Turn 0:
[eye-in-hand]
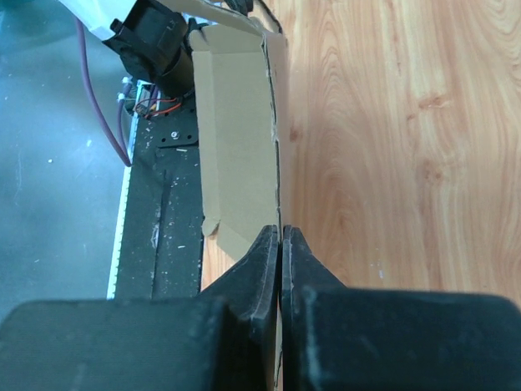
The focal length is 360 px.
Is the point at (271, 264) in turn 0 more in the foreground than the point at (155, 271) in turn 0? yes
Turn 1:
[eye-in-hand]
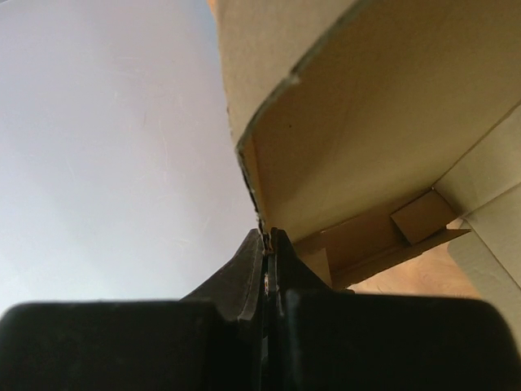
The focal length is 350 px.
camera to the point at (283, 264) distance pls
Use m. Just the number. 0.10
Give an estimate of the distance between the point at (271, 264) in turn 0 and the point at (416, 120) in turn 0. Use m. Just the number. 0.37
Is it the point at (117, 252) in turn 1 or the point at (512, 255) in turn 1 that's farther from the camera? point at (117, 252) in turn 1
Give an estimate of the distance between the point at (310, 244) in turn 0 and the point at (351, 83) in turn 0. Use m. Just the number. 0.21
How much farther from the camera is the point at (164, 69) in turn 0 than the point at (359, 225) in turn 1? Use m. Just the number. 0.16
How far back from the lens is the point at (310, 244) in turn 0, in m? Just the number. 0.41
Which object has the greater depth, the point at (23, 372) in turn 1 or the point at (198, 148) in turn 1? point at (198, 148) in turn 1
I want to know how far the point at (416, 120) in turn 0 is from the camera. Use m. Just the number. 0.41
